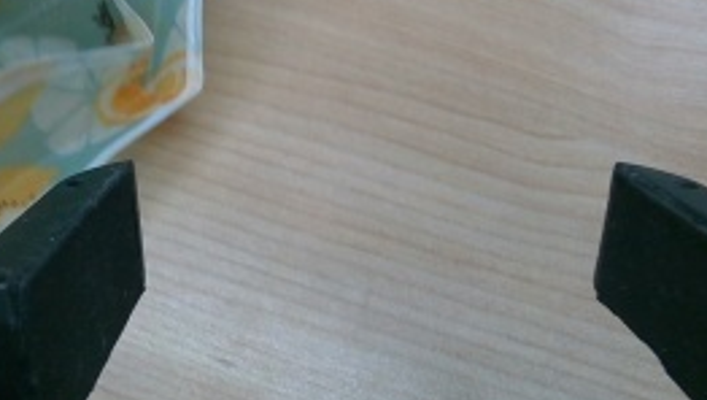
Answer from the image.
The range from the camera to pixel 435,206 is 6.5 inches.
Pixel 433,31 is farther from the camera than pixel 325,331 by 2.0 inches.
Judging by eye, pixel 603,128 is 7.2 inches from the camera.
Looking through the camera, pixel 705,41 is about 8.0 inches away.
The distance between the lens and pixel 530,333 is 5.9 inches.
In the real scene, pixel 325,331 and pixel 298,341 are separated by 0.3 inches, point to point.
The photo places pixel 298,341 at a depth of 5.7 inches.
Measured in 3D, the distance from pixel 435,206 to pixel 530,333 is 1.6 inches.
